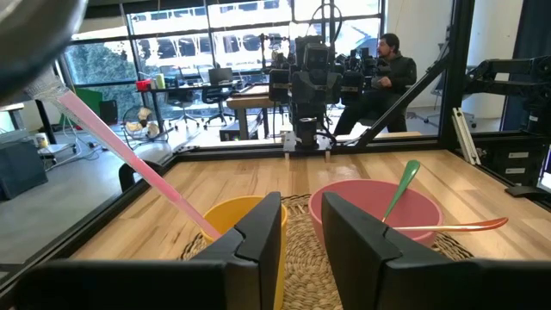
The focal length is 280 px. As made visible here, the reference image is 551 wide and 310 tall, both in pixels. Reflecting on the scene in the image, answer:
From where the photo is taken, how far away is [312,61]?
0.58m

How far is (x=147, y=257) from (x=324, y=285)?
24.9 centimetres

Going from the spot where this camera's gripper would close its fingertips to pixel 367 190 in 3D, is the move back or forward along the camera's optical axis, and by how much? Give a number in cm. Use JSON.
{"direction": "forward", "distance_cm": 28.8}

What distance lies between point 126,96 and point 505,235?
5.27 metres

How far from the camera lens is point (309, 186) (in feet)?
1.92

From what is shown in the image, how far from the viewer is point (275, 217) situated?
0.272ft

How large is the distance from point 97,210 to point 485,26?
4.51 m

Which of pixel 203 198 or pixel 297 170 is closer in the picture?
pixel 203 198

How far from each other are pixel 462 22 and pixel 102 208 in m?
0.86

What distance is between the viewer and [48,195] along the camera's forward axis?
279.1 centimetres

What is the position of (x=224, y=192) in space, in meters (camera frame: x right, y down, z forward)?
(-0.113, 0.074, 0.589)

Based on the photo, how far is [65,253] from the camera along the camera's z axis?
40.2cm

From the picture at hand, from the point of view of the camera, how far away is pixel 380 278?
0.06 metres

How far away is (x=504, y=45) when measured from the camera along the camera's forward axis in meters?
3.29

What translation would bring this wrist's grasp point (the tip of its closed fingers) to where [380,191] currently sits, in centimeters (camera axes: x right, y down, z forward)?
(13.5, 2.9, 28.1)

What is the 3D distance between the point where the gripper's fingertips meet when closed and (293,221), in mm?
348

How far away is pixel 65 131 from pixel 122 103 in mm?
1100

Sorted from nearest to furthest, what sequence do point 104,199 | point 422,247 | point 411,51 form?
point 422,247
point 104,199
point 411,51

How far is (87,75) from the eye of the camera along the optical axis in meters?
4.61

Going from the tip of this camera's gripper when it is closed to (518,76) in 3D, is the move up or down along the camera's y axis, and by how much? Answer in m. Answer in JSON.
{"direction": "up", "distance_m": 0.243}

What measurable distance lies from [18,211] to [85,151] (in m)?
1.79

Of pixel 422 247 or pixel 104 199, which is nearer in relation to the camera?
pixel 422 247

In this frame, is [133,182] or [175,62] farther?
[175,62]

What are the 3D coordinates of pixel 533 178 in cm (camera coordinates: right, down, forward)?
(68.7, 5.7, 74.1)

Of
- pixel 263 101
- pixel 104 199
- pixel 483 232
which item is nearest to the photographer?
pixel 483 232

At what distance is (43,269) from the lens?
0.04 metres

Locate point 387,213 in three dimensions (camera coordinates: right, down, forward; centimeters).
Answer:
(14.3, 7.3, 36.0)
